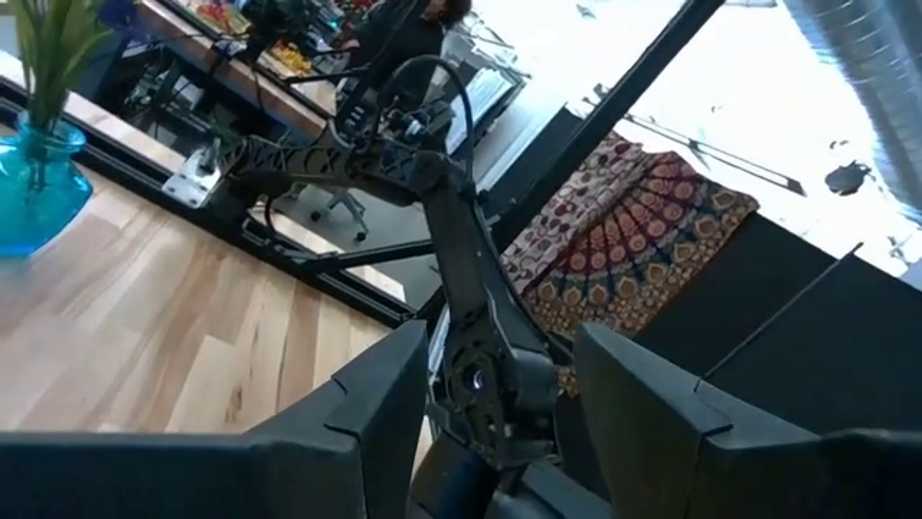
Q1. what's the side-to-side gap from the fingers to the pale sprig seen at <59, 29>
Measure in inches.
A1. 11.9 inches left

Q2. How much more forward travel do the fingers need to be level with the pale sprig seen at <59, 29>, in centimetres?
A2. 27.4 centimetres

